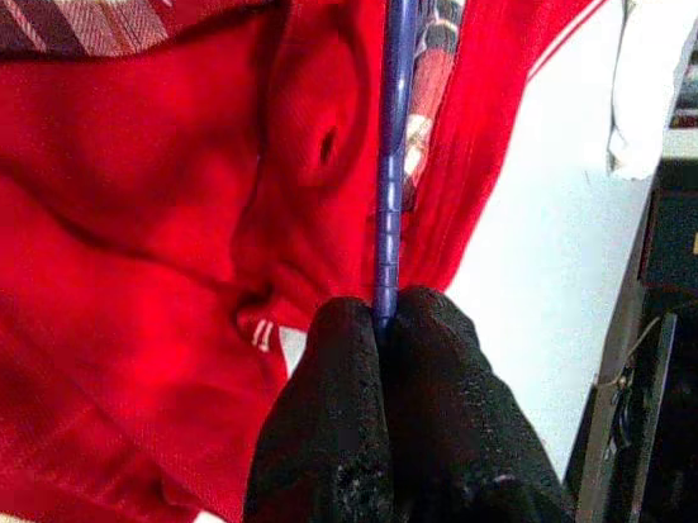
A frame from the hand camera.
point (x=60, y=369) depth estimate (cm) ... 13.2
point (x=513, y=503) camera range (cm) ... 5.5
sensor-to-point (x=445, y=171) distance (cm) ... 19.2
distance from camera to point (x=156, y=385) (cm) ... 15.3
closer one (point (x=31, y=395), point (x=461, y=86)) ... point (x=31, y=395)
